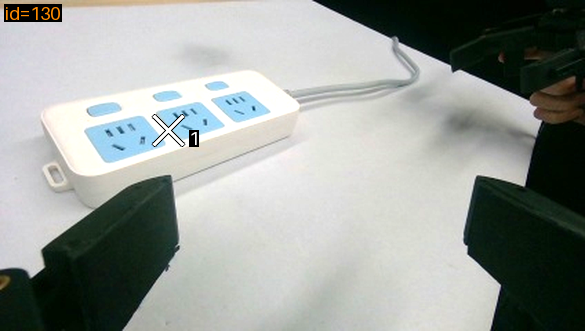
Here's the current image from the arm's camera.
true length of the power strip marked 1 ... 16.0 cm
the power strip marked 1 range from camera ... 19.0 cm
